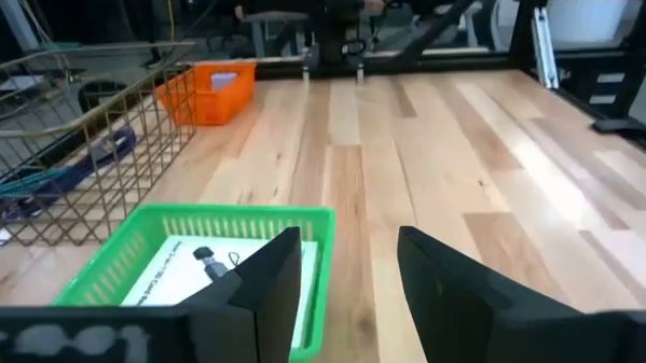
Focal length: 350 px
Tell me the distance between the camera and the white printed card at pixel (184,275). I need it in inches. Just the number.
9.3

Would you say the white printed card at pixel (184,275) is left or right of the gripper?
left

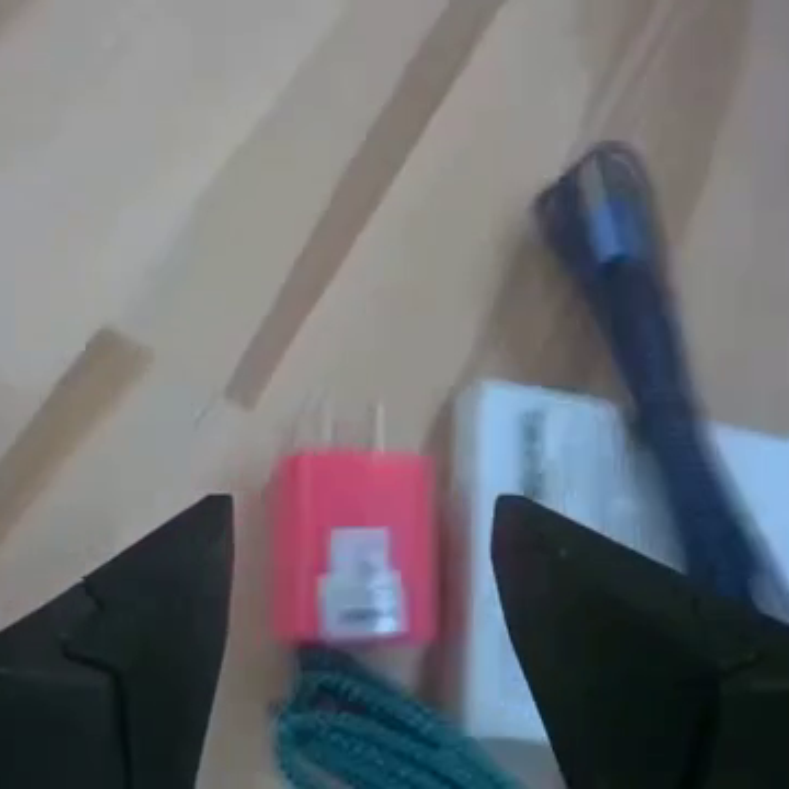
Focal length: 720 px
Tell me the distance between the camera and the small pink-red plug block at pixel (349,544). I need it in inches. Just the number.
5.7

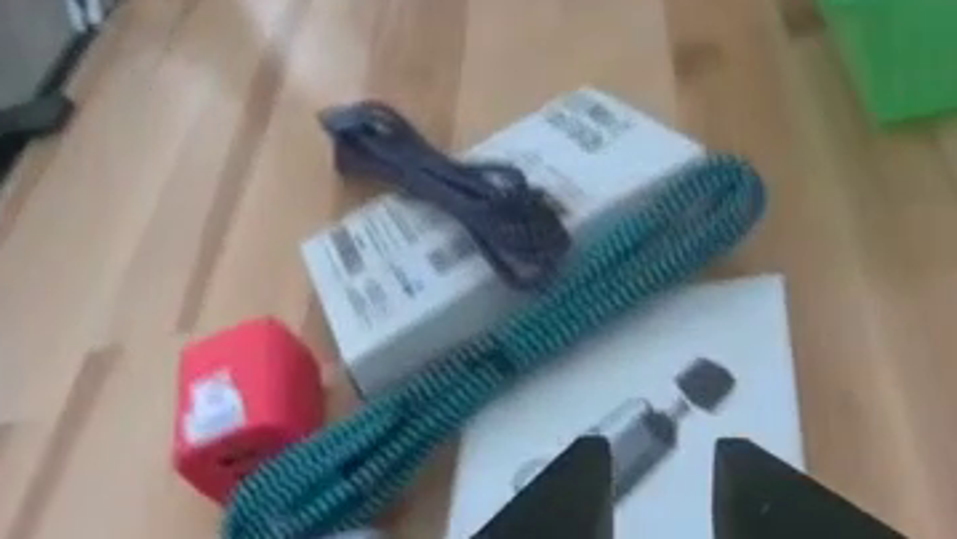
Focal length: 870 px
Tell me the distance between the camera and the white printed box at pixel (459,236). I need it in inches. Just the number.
9.9

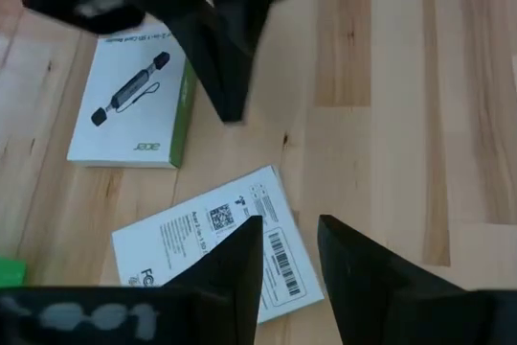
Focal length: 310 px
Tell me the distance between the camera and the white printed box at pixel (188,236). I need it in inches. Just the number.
7.7

